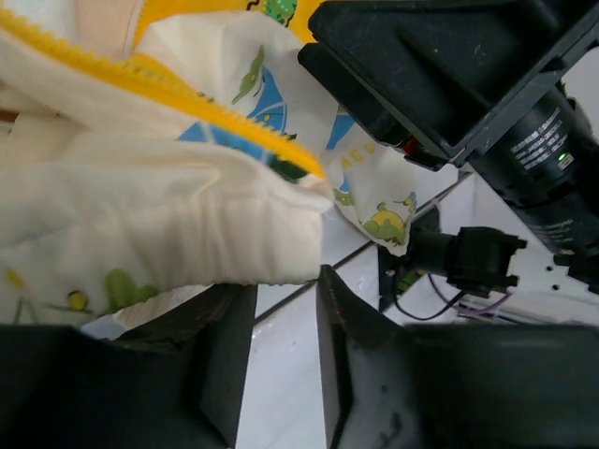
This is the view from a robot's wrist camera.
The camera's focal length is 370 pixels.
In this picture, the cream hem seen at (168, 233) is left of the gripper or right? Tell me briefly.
The lateral correction needed for the cream hem seen at (168, 233) is to the left.
